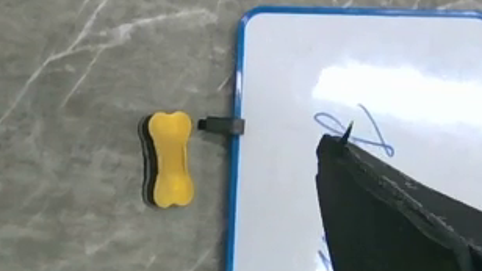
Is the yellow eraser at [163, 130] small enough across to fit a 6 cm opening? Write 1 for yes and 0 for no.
1
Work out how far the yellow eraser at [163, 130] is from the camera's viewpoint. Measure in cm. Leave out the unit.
47.9
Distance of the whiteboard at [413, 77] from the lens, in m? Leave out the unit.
0.494
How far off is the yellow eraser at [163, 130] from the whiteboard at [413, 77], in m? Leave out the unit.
0.207
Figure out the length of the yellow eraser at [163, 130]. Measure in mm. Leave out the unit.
71
